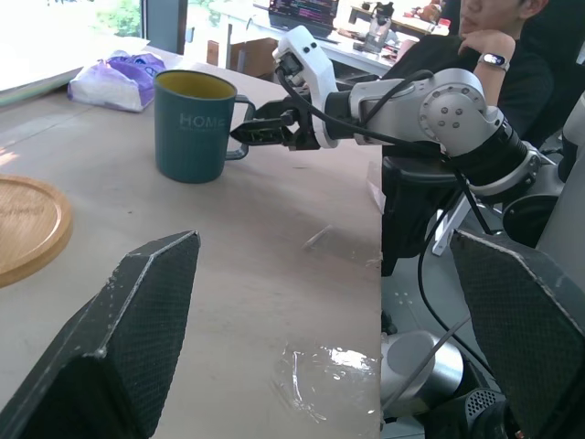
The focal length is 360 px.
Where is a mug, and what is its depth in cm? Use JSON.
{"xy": [191, 123], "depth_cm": 33.1}
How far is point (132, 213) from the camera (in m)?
0.315
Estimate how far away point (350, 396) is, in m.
0.226
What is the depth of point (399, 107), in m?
0.314
